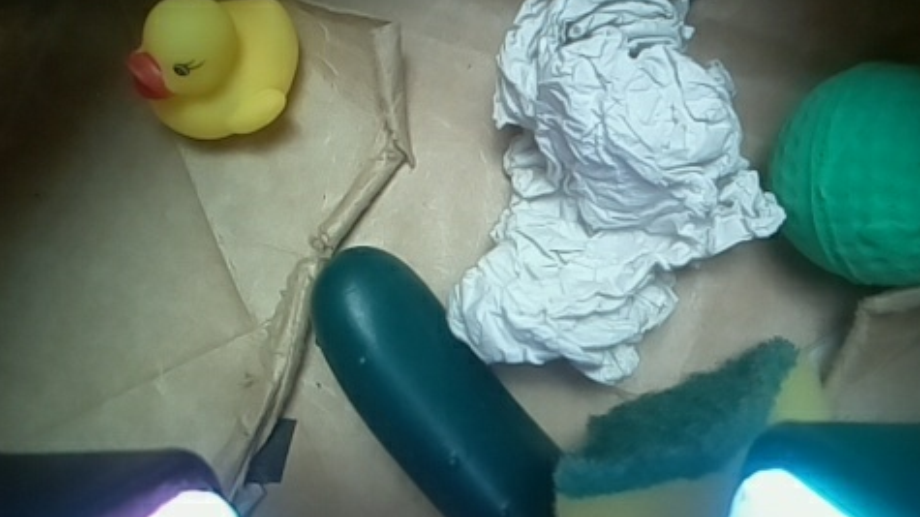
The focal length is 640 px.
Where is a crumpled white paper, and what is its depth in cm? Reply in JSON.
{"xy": [609, 171], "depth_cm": 10.7}
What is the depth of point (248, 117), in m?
0.132
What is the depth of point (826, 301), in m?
0.130
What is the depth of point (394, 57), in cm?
14.0
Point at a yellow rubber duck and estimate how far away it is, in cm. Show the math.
Location: (219, 68)
Edge pixels: (128, 66), (297, 66)
Span in pixels = 297 - 128 = 169 px
Real span ≈ 3.3 cm
Depth = focal length · real span / span in pixels = 640 · 3.3 / 169 = 12.5 cm
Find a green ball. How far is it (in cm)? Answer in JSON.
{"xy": [891, 175], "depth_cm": 10.1}
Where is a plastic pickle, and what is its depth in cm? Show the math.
Location: (444, 405)
Edge pixels: (397, 461), (498, 379)
Span in pixels = √((498 - 397)² + (461 - 379)²) = 130 px
Real span ≈ 2.4 cm
Depth = focal length · real span / span in pixels = 640 · 2.4 / 130 = 11.8 cm
